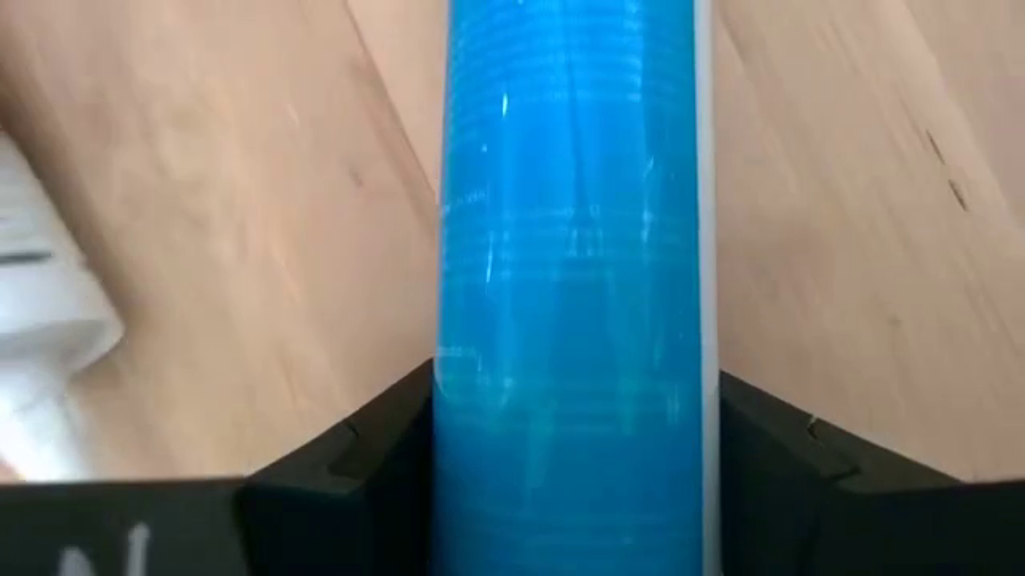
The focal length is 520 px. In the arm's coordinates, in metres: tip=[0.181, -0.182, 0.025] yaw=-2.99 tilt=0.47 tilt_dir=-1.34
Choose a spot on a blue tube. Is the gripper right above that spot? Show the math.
Blue tube: pixel (578, 439)
Where the gripper would land: (564, 383)
Gap right in the image: about 0.001 m
Gap up in the image: about -0.006 m
Image right, in the arm's axes = (cos(yaw), sin(yaw)) = (cos(-2.99), sin(-2.99)) = (-0.989, -0.151)
Image up, in the arm's axes = (-sin(yaw), cos(yaw)) = (0.151, -0.989)
Move = gap right * image right + gap up * image up = 0.001 * (-0.989, -0.151) + (-0.006) * (0.151, -0.989) = (-0.002, 0.006) m
Goal = tip + move = (0.181, -0.182) + (-0.002, 0.006) = (0.179, -0.176) m
Distance to move = sqrt((-0.002)^2 + 0.006^2) = 0.006 m
Lined up (within 0.02 m)? 0.006 < 0.02, so yes
